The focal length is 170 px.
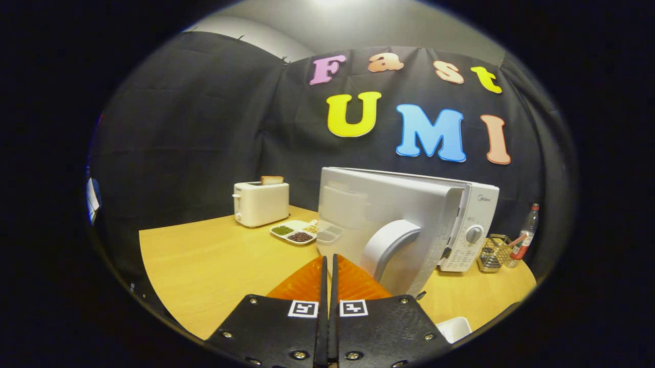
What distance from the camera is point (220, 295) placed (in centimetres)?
19.4

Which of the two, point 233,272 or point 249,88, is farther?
point 249,88

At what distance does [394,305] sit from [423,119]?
0.844m

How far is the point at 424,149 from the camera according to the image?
2.166 feet

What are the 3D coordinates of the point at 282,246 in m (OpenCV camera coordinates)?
(-0.138, 0.176, 0.426)

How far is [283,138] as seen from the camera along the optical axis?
37.36 inches

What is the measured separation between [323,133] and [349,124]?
0.155 meters

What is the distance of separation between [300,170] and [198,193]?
0.607 meters

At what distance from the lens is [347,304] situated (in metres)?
0.066

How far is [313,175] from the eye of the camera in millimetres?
893

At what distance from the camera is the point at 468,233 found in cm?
24.1

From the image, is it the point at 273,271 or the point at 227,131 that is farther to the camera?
the point at 227,131

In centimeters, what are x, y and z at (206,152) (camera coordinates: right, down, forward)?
(-69.0, -24.3, 70.8)

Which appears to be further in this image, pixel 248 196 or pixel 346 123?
pixel 346 123

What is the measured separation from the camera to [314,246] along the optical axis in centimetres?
43.6

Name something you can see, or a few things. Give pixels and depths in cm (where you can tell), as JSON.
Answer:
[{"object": "white dish", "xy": [456, 327]}, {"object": "microwave", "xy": [460, 220], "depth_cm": 25.4}, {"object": "wire basket", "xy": [494, 253]}, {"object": "wooden desk", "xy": [204, 266], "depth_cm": 26.6}, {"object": "bottle", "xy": [527, 229]}, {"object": "white toaster", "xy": [261, 203], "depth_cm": 54.1}]

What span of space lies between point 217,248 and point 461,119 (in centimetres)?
112.4

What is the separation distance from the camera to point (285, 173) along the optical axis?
3.123ft
